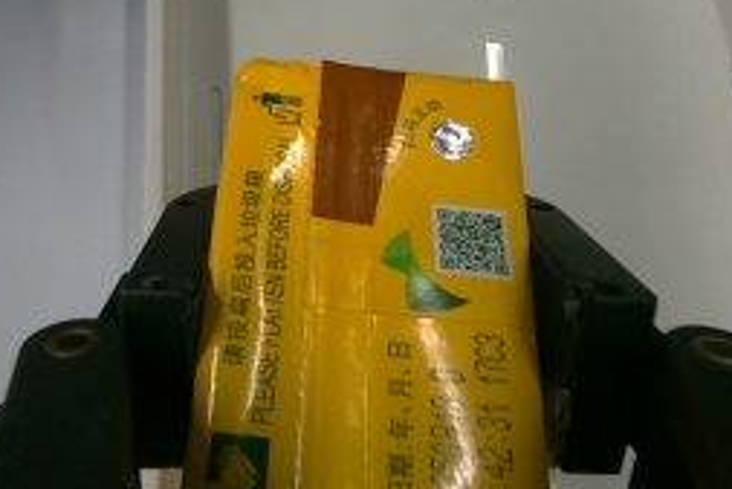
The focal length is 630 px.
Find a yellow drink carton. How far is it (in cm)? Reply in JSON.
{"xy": [368, 400], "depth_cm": 7.1}
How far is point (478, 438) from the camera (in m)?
0.070
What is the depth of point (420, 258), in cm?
7.7
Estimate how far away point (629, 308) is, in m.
0.068
